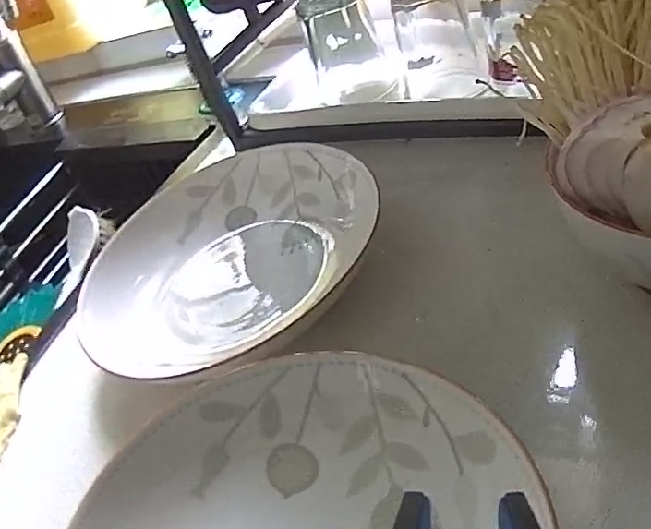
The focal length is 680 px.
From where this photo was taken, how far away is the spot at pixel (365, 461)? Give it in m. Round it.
Roughly 0.25 metres.
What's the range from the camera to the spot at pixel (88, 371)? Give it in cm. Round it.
Roughly 39 centimetres.
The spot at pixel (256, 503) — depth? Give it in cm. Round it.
Roughly 26 centimetres.
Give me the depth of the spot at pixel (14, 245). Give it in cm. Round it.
Roughly 66 centimetres.
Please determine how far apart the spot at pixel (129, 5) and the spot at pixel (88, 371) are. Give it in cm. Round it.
Roughly 59 centimetres.
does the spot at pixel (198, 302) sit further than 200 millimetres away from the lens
Yes.
